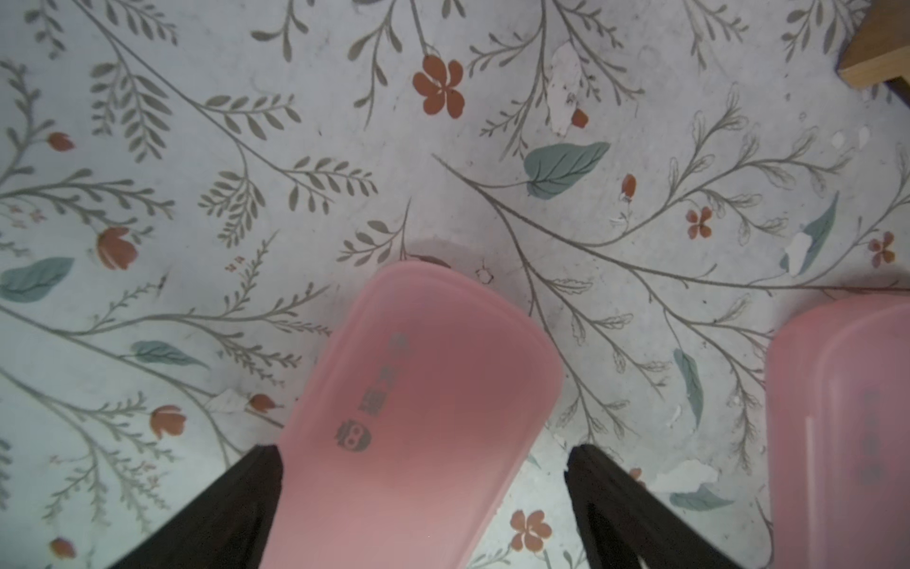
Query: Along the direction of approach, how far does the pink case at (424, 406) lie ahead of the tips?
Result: About 2.1 cm.
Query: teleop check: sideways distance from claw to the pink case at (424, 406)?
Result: 0.3 cm to the left.
